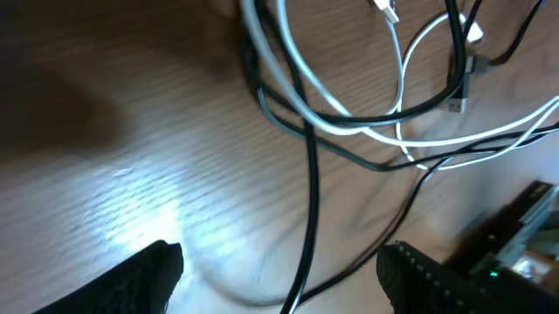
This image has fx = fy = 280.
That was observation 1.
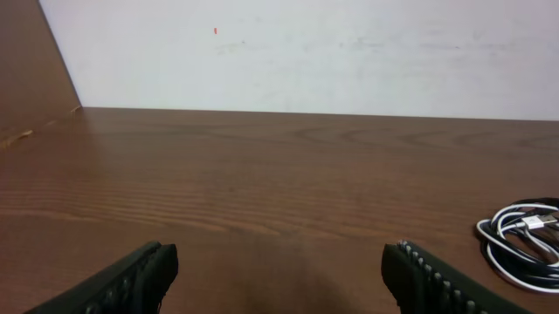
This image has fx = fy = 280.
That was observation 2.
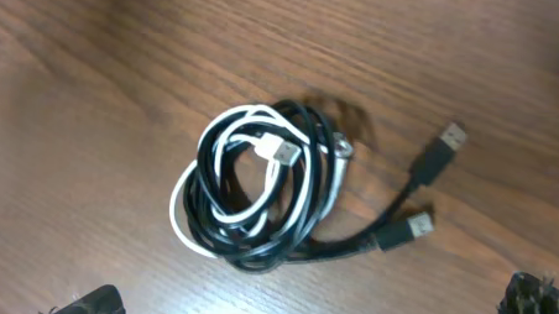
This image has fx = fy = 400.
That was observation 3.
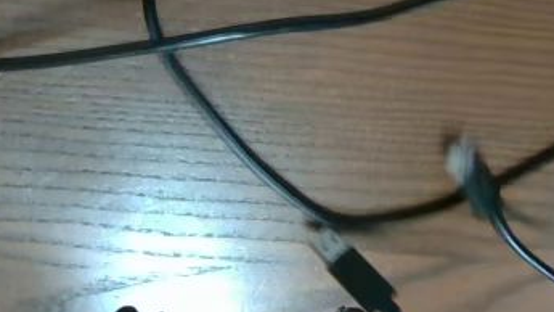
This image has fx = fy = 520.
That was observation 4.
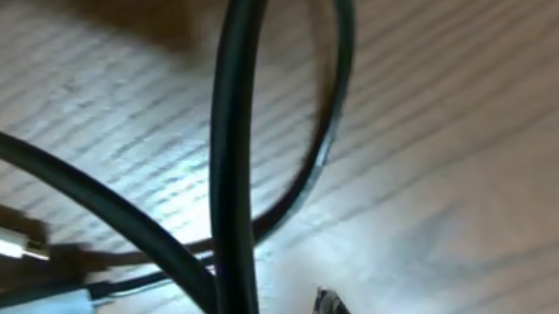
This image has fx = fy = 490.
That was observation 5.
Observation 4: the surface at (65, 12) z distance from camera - 0.172 meters
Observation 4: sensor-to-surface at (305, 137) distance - 0.209 meters
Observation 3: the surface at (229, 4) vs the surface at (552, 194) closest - The surface at (552, 194)
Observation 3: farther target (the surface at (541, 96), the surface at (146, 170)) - The surface at (146, 170)
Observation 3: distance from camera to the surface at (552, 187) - 0.218 meters
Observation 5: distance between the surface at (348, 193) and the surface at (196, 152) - 0.051 meters
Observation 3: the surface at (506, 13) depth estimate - 0.243 meters
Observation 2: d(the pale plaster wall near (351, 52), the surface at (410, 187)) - 0.281 meters
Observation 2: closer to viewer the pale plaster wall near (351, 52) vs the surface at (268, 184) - The surface at (268, 184)
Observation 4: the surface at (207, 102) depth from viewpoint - 0.195 meters
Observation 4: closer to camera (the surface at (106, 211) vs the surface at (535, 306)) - The surface at (106, 211)
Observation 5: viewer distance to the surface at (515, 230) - 0.183 meters
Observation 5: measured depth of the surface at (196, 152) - 0.141 meters
